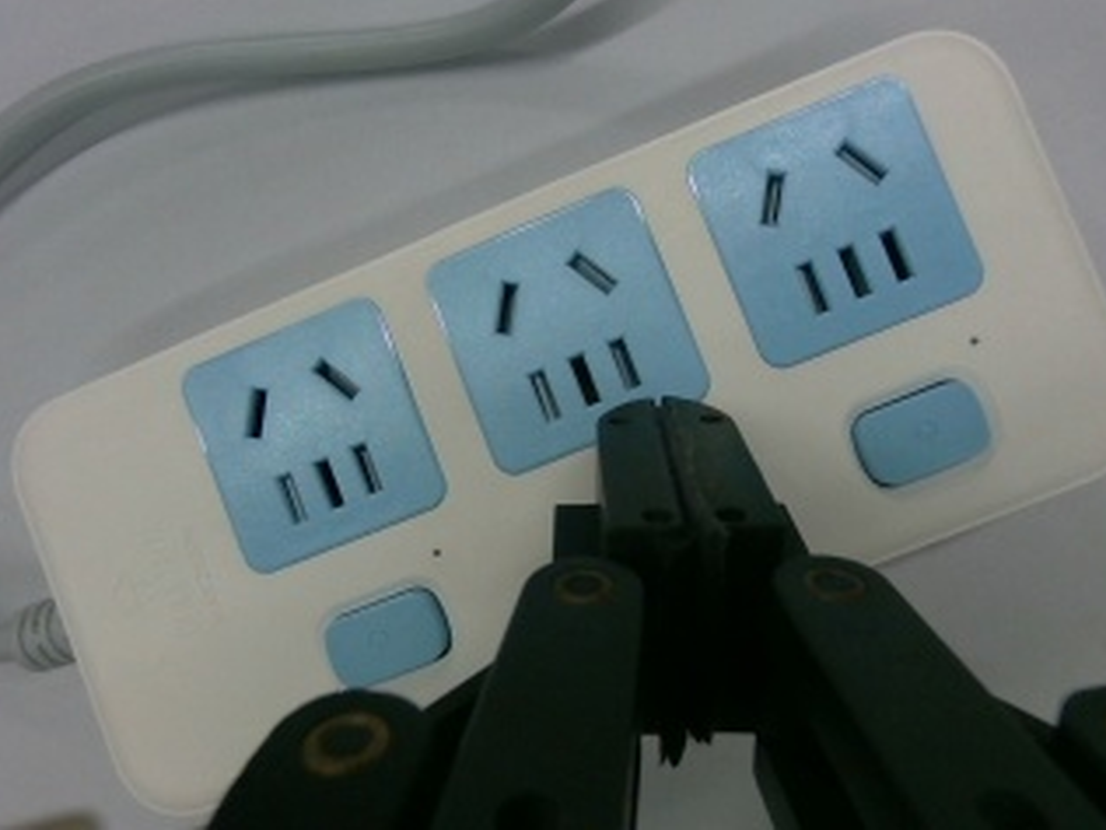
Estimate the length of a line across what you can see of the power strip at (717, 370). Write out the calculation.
True size ~ 16.4 cm
Opposite edges: (70, 630), (1074, 228)
Size in pixels = sqrt((1074 - 70)**2 + (630 - 228)**2) = 1081 px
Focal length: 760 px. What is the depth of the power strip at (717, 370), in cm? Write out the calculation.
Distance = focal length * true size / size in pixels = 760 * 16.4 / 1081 = 11.5 cm
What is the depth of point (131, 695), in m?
0.118
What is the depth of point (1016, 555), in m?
0.136
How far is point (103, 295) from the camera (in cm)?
15.1
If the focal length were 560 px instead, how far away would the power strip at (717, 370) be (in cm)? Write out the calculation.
Distance = focal length * true size / size in pixels = 560 * 16.4 / 1081 = 8.5 cm
